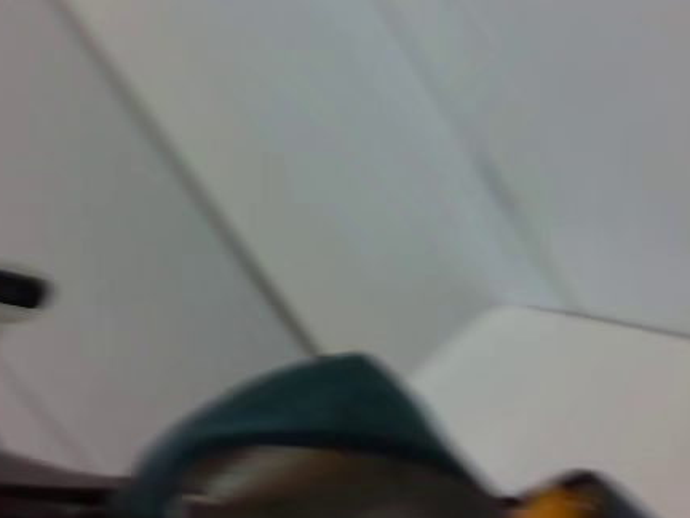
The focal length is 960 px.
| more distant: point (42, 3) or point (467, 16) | Point (42, 3) |
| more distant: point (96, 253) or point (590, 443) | Point (96, 253) |
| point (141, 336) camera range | 1.44 metres |
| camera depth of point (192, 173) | 1.29 metres |
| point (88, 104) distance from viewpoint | 1.35 metres |
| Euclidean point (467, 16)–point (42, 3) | 0.90 metres |
